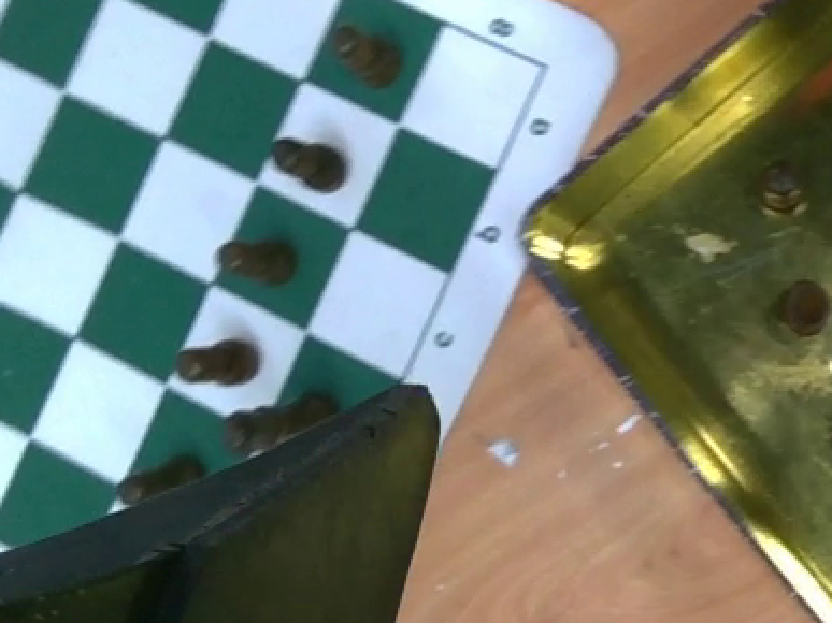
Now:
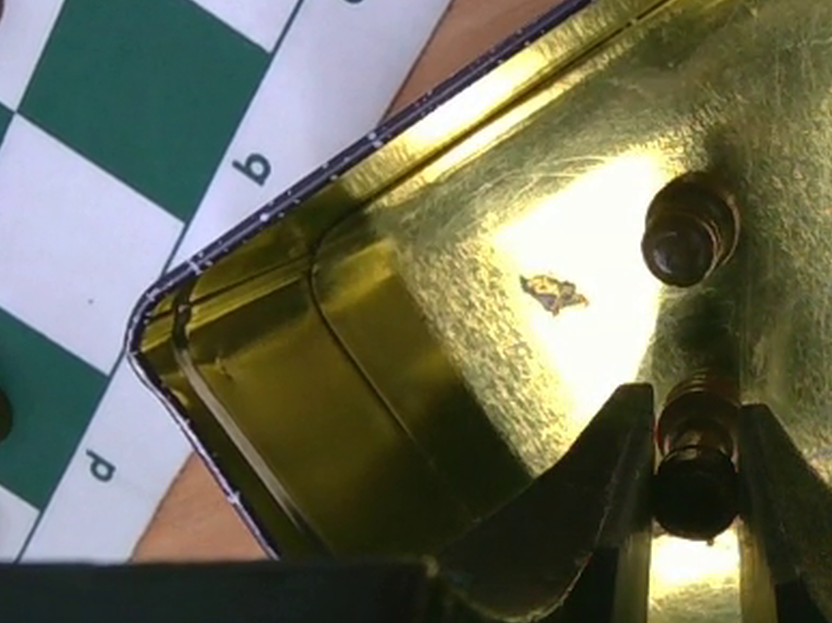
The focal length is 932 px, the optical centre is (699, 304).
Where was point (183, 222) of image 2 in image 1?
[447, 274]
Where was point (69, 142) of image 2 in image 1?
[383, 240]
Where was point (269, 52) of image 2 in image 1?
[495, 169]
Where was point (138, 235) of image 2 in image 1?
[419, 287]
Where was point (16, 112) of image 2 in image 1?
[354, 229]
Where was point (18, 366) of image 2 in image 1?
[346, 385]
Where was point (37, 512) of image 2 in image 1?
hidden
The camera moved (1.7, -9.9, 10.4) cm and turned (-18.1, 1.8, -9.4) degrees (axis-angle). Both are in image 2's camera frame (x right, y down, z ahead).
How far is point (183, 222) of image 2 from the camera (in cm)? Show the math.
Same point in image 1: (447, 274)
Lens distortion: small
Without the rotation = (447, 274) rotated by (18.1, -1.8, 9.4) degrees = (431, -83)
Shift in y = -83 - 222 = -305 px
Pixels from centre = -83 - 304 = -387 px
Depth = (focal length * move down - pixels from centre * move ahead) / shift = (932 * (-9.9) - (-387) * 10.4) / (-305) = (-9226.8 - (-4024.8)) / (-305) = -5202 / (-305) = 17.1 cm
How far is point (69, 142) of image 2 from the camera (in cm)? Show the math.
Same point in image 1: (383, 240)
Lens distortion: too large to triangulate
Depth by eye: about 16.9 cm
